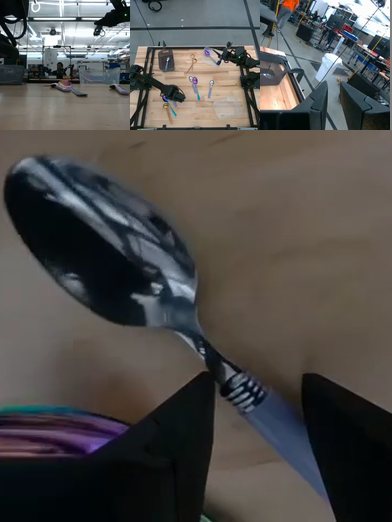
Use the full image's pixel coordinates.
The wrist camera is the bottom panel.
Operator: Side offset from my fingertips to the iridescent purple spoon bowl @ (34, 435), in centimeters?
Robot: left: 7.4 centimeters
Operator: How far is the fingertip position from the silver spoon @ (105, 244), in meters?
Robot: about 0.062 meters
